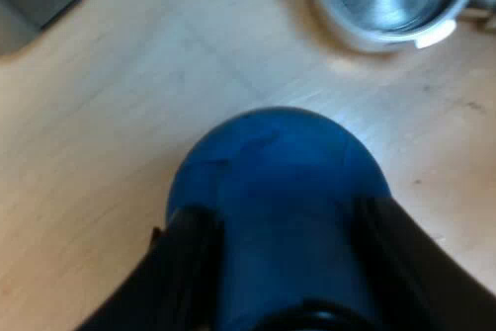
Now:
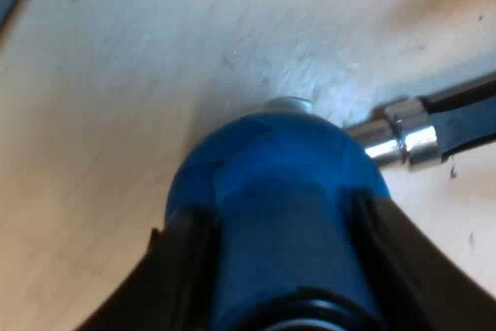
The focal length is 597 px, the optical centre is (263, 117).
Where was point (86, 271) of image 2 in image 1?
[236, 73]
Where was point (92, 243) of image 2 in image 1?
[247, 53]
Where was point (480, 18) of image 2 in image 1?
out of view
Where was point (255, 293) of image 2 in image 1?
on the gripper
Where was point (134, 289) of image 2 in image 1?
on the gripper
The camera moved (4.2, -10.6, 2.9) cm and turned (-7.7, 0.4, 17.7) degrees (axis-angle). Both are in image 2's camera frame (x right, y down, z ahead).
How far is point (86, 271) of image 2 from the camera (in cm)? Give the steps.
Match in image 1: (236, 73)
Lens distortion: small
With the camera's turn undone = (236, 73) rotated by (7.7, -0.4, -17.7) degrees = (207, 4)
Shift in y = 4 - 271 = -267 px
Pixels from centre = 4 - 117 = -113 px
Depth = (focal length * move down - pixels from centre * move ahead) / shift = (597 * (-10.6) - (-113) * 2.9) / (-267) = (-6328.2 - (-327.7)) / (-267) = -6000.5 / (-267) = 22.5 cm
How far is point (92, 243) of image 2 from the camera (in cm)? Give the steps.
Match in image 1: (247, 53)
Lens distortion: small
With the camera's turn undone = (247, 53) rotated by (7.7, -0.4, -17.7) degrees = (211, -20)
Shift in y = -20 - 243 = -263 px
Pixels from centre = -20 - 117 = -137 px
Depth = (focal length * move down - pixels from centre * move ahead) / shift = (597 * (-10.6) - (-137) * 2.9) / (-263) = (-6328.2 - (-397.3)) / (-263) = -5930.9 / (-263) = 22.6 cm
